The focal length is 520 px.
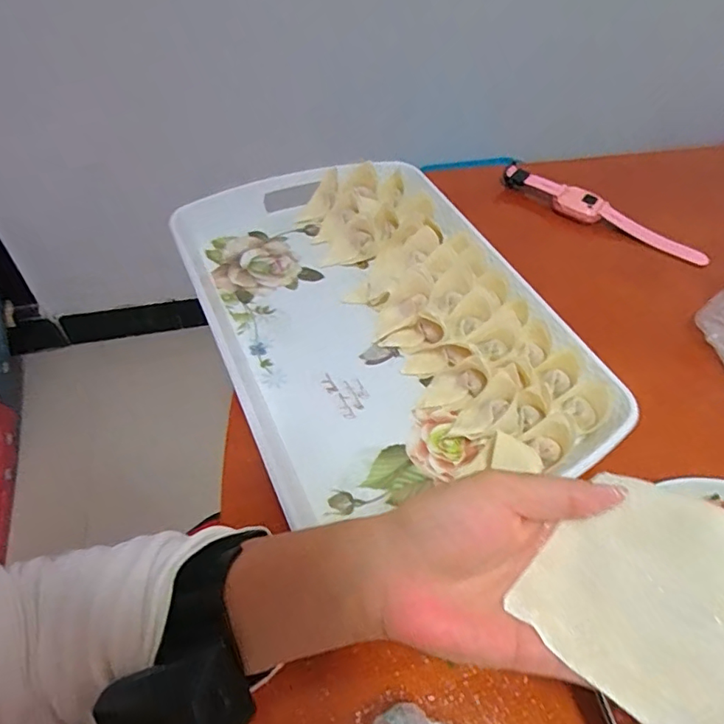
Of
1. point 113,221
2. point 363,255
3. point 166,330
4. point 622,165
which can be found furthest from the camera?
point 166,330

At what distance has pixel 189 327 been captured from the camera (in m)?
1.563

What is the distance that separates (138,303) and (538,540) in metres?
1.417

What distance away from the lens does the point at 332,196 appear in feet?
1.709

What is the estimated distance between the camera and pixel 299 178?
20.48 inches

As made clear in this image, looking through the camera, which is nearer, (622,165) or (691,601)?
(691,601)

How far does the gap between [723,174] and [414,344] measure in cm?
49.2

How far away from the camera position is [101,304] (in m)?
1.428

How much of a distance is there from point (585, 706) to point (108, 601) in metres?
0.253

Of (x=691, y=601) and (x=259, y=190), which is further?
(x=259, y=190)

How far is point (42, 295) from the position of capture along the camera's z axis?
137.4 centimetres

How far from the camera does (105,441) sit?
5.479ft

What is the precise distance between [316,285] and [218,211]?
0.122 meters

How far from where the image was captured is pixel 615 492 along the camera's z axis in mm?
228

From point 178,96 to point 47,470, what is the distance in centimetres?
138.3

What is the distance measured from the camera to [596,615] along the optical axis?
21.5 centimetres

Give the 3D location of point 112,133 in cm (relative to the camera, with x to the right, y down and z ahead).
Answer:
(-38.0, -34.9, 80.0)

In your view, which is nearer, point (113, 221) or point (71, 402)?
point (113, 221)

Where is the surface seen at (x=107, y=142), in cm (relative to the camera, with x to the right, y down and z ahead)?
(-40.2, -34.6, 82.8)

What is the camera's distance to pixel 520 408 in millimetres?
369

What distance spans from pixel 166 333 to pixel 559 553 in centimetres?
149.7

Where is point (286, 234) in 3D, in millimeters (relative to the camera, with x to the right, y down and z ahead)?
(-73, -123, 508)

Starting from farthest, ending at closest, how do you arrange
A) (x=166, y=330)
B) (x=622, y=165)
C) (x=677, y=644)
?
(x=166, y=330), (x=622, y=165), (x=677, y=644)
